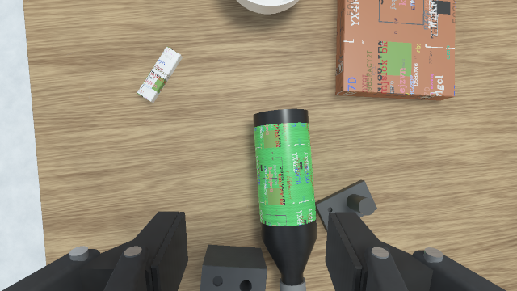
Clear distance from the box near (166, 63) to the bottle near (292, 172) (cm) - 12 cm
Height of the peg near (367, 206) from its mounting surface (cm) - 4 cm
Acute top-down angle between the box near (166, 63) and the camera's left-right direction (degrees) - 59°
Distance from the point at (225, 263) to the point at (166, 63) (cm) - 24 cm
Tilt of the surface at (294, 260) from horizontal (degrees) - 25°
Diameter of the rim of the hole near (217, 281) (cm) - 1 cm
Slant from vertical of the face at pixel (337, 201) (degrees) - 90°
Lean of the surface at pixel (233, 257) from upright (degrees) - 0°
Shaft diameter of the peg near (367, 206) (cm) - 2 cm
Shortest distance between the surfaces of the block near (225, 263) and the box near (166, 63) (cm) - 19 cm
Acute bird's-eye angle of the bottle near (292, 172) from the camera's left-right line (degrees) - 86°
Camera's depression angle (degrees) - 85°
